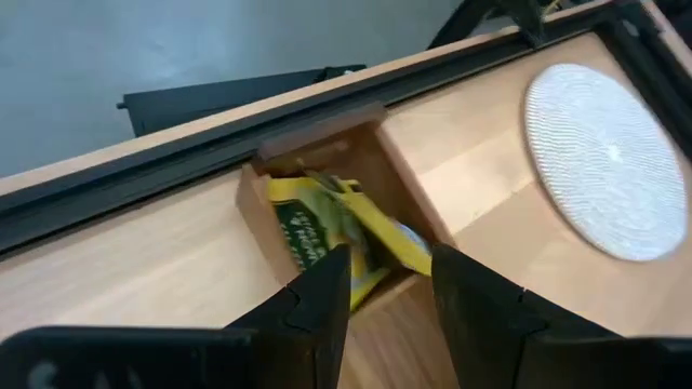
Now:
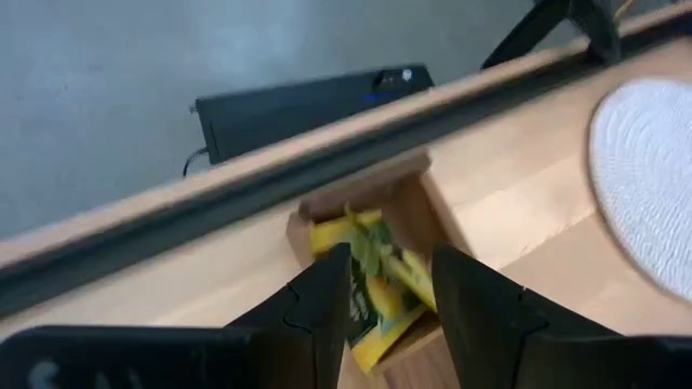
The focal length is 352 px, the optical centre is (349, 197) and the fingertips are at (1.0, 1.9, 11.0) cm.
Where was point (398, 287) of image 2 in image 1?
[361, 247]
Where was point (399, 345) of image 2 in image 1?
[365, 302]
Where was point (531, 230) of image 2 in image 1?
[482, 196]
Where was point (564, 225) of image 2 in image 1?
[509, 191]
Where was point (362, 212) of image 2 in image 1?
[320, 171]
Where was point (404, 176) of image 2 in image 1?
[360, 128]
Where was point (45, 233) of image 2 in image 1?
out of view
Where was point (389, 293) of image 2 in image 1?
[353, 249]
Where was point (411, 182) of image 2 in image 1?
[368, 137]
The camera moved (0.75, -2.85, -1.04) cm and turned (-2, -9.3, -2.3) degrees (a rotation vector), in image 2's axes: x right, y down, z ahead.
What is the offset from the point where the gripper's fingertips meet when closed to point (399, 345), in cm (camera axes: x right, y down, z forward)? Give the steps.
Same point in image 1: (365, 302)
Lens distortion: small
With the camera's turn undone = (365, 302) rotated by (2, 9.3, 2.3) degrees = (419, 292)
Parallax in y = 292 − 345 = -53 px
Pixels from centre = 292 − 197 = 95 px
Depth = (focal length × move down − pixels from centre × move ahead) / parallax = (352 × (-2.85) − 95 × (-1.04)) / (-53) = (-1003.2 − (-98.8)) / (-53) = -904.4 / (-53) = 17.1 cm
Right of the camera = (x − centre x) × depth / focal length = (399 − 349) × 17.1 / 352 = 2.4 cm
Down from the camera = (y − centre y) × depth / focal length = (345 − 197) × 17.1 / 352 = 7.2 cm
Offset = (right, down, depth) − fingertips = (2.4, 7.2, 17.1) − (1.0, 1.9, 11.0) = (1.4, 5.3, 6.1) cm
Between the fingers? no
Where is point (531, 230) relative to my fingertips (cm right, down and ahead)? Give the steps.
Same point in image 1: (482, 196)
Lens distortion: small
With the camera's turn undone = (482, 196) rotated by (2, 9.3, 2.3) degrees = (552, 190)
Parallax in y = 190 − 230 = -40 px
Pixels from centre = 190 − 197 = -7 px
Depth = (focal length × move down − pixels from centre × move ahead) / parallax = (352 × (-2.85) − (-7) × (-1.04)) / (-40) = (-1003.2 − 7.28) / (-40) = -1010.48 / (-40) = 25.3 cm
Right of the camera ≈ 13.3 cm
Down from the camera ≈ 2.4 cm
Offset = (right, down, depth) − fingertips = (13.3, 2.4, 25.3) − (1.0, 1.9, 11.0) = (12.3, 0.5, 14.3) cm
Between the fingers? no
